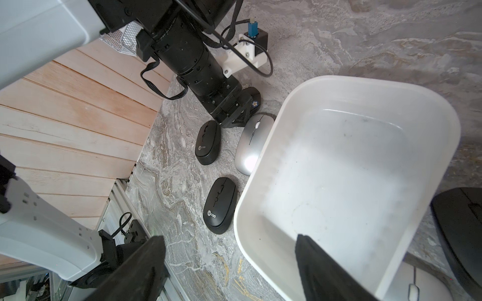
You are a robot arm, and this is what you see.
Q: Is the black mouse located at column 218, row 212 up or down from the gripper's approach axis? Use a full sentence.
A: For pointing at the black mouse located at column 218, row 212, the required vertical shift in the gripper's frame is down.
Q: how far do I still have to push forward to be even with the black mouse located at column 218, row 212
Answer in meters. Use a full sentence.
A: Measured along the approach axis, the fingertips are short of the black mouse located at column 218, row 212 by 0.159 m.
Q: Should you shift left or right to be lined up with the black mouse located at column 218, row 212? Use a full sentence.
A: In this image, the black mouse located at column 218, row 212 sits on the gripper's left.
